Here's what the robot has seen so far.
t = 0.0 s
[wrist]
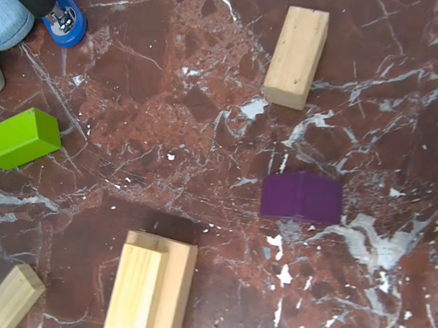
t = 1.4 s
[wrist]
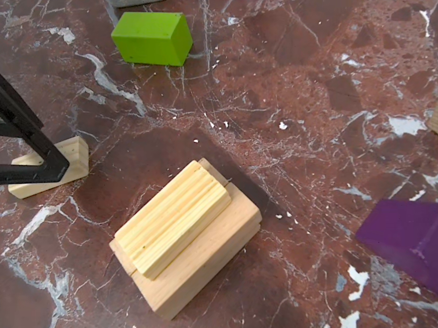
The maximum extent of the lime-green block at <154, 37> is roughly 7 centimeters.
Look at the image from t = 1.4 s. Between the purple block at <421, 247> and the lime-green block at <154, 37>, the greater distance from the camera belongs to the lime-green block.
